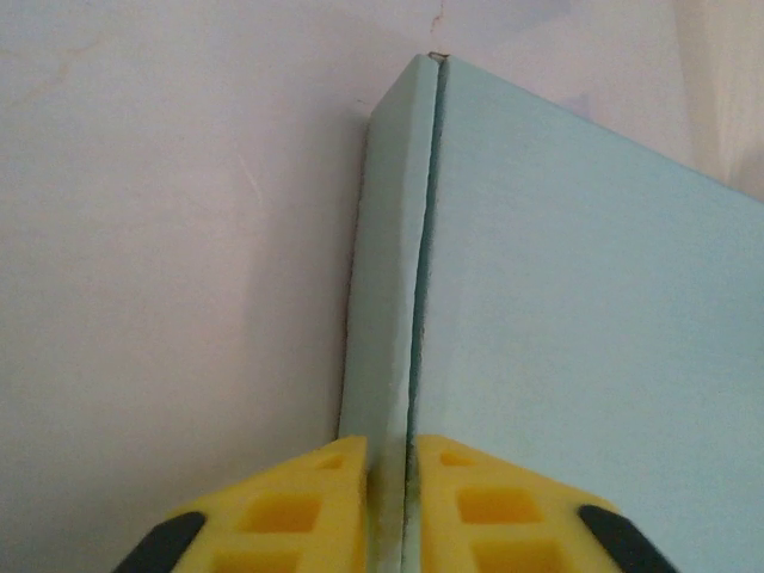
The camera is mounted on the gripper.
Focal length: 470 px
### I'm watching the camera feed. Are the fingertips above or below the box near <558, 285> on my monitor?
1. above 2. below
2

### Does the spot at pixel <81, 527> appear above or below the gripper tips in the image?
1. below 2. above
1

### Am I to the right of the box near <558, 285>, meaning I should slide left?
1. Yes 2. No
2

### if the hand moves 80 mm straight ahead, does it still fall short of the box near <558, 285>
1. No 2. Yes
1

